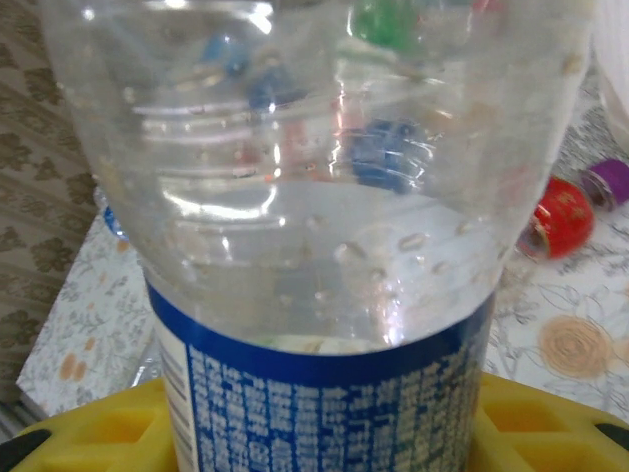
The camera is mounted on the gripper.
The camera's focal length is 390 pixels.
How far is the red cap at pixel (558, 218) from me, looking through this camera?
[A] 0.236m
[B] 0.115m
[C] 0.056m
[A] 0.236m
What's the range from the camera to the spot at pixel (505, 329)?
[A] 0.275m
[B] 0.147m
[A] 0.275m
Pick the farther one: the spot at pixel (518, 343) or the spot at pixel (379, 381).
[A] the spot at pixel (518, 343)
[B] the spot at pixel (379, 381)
[A] the spot at pixel (518, 343)
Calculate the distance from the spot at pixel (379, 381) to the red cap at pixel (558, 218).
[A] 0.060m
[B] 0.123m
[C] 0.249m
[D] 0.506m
[C] 0.249m
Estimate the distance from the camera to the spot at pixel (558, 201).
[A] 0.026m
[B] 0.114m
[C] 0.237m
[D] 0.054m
[C] 0.237m
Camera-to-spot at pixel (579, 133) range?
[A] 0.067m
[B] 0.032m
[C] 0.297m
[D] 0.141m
[C] 0.297m
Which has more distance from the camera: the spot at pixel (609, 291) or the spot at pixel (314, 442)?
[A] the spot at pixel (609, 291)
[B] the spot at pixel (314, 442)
[A] the spot at pixel (609, 291)
